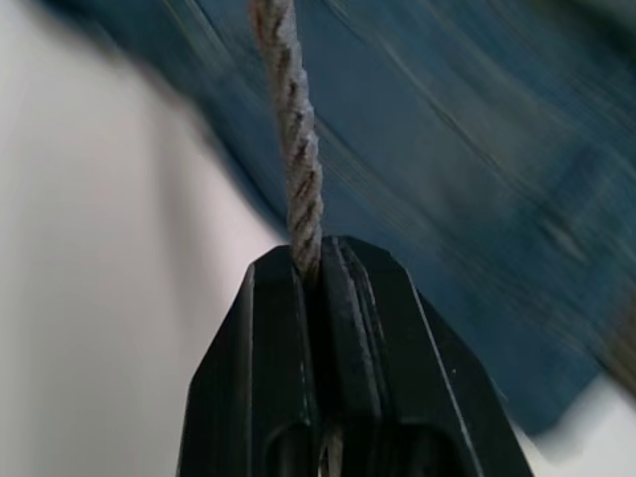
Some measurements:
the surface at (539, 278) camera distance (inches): 8.5
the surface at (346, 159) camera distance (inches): 8.1
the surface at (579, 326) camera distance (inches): 8.3
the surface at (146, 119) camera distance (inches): 7.6
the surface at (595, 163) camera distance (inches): 9.1
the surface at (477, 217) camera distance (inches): 8.6
